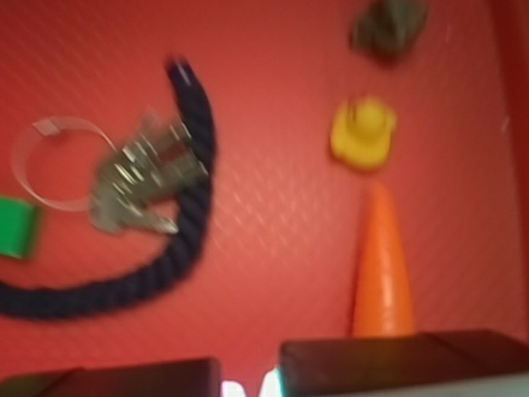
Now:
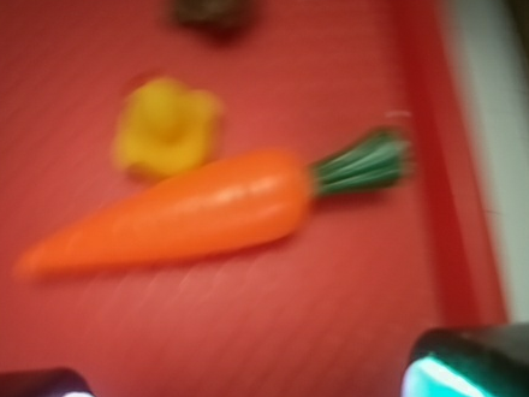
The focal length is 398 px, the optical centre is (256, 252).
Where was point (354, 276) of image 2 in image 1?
[467, 235]
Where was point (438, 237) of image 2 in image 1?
[526, 214]
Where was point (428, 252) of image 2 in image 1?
[518, 224]
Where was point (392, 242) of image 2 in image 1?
[494, 215]
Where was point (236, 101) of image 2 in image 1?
[397, 108]
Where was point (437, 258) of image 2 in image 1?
[523, 228]
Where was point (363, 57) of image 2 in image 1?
[485, 83]
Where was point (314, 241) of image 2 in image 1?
[443, 209]
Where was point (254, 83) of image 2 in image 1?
[410, 96]
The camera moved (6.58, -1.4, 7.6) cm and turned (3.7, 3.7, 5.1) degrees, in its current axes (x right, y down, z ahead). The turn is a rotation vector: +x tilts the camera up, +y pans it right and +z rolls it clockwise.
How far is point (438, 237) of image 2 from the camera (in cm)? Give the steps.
Match in image 1: (526, 214)
Lens distortion: too large to triangulate
Depth ≈ 14.7 cm
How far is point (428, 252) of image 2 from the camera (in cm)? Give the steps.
Match in image 1: (518, 224)
Lens distortion: too large to triangulate
Depth ≈ 15.1 cm
